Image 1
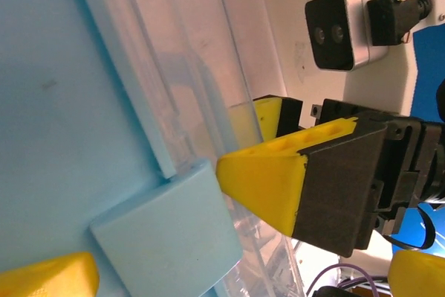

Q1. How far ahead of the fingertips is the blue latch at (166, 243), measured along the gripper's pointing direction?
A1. 1.8 centimeters.

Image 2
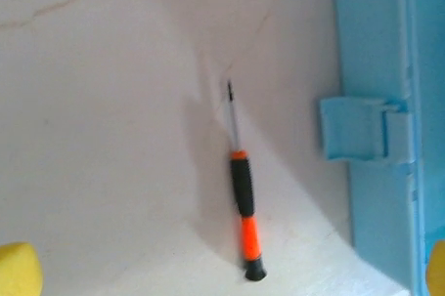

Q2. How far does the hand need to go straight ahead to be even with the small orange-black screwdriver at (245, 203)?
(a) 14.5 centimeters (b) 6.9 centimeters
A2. a

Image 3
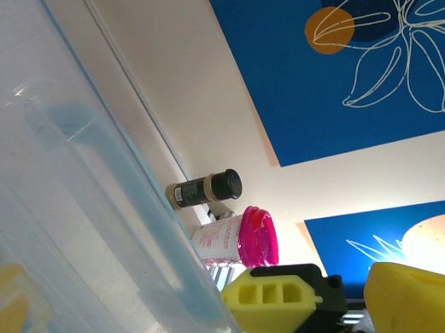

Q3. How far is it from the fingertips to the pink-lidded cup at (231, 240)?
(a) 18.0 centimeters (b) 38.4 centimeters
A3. b

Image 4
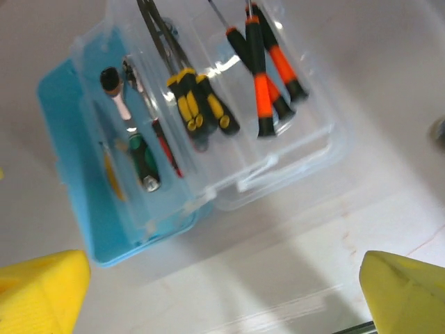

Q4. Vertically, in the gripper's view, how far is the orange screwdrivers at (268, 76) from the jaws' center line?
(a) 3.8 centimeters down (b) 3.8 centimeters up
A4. b

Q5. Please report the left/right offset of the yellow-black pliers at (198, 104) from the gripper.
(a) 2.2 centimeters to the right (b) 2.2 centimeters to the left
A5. b

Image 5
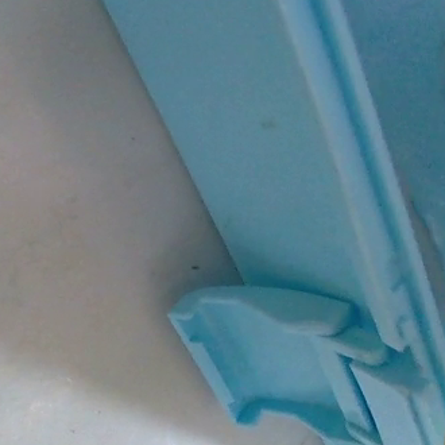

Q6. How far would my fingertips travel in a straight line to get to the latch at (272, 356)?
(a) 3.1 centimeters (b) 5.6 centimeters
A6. b

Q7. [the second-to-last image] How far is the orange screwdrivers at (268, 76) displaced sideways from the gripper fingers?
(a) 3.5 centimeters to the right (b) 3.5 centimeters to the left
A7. a

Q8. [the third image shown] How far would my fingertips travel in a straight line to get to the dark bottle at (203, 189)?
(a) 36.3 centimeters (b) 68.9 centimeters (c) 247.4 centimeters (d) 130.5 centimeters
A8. a

